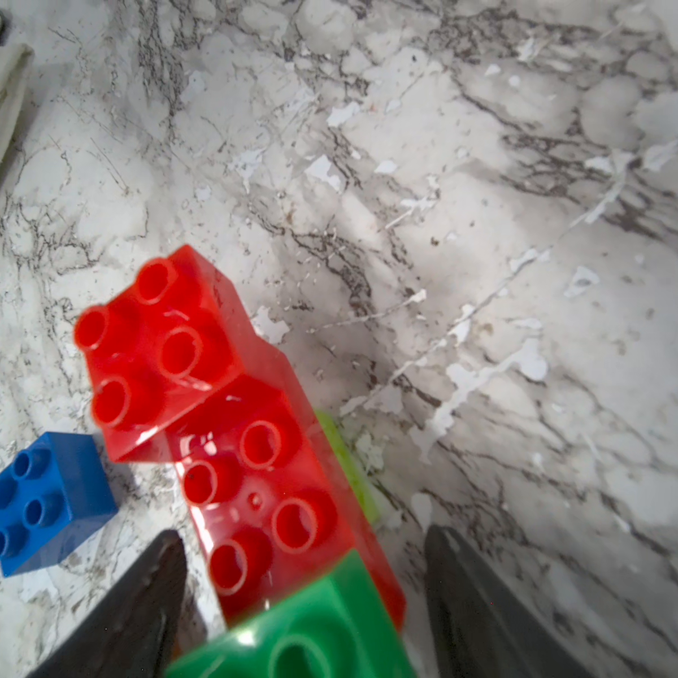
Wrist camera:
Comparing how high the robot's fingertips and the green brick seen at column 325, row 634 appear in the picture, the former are higher.
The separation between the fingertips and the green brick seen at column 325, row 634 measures 5 centimeters.
